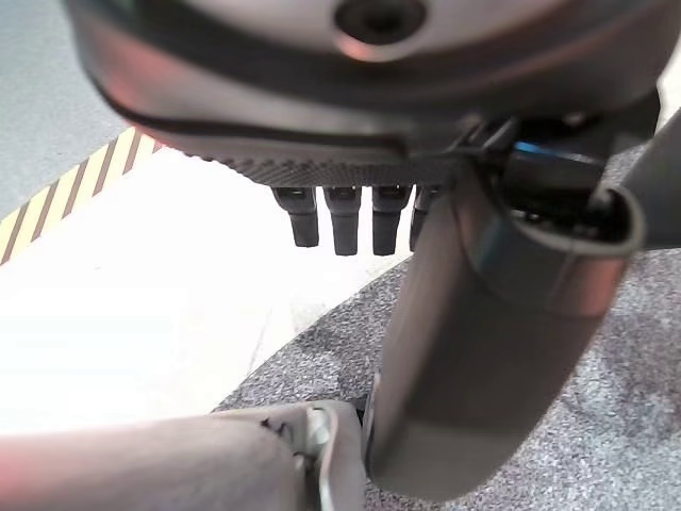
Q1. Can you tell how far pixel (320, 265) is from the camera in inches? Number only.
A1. 18.9

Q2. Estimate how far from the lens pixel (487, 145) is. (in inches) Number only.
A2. 2.4

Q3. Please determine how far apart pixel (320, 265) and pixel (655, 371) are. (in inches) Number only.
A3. 17.8

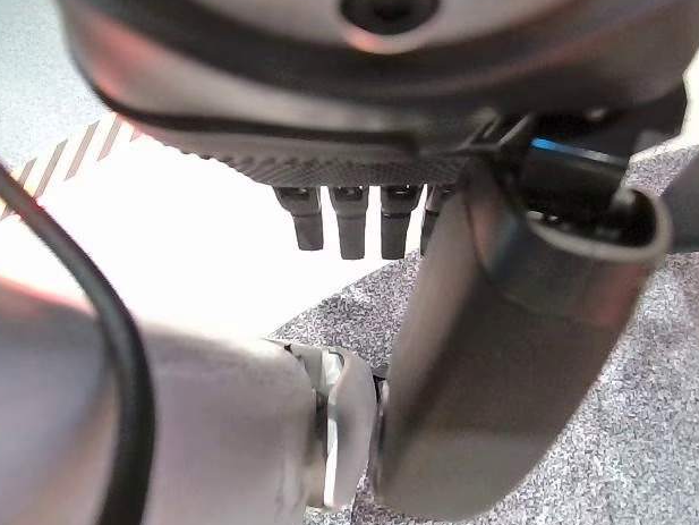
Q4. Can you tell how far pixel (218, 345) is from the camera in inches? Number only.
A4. 4.7

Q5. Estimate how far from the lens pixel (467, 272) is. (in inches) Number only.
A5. 2.6

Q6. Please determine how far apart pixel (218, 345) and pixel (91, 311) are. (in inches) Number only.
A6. 1.9

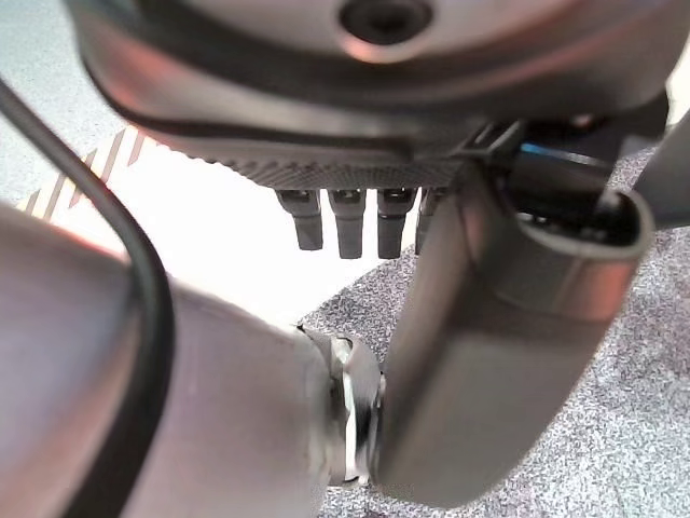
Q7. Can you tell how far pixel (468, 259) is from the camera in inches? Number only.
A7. 2.6

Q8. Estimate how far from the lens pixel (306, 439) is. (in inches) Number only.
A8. 4.5

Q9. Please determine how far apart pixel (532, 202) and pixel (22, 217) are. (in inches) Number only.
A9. 3.8

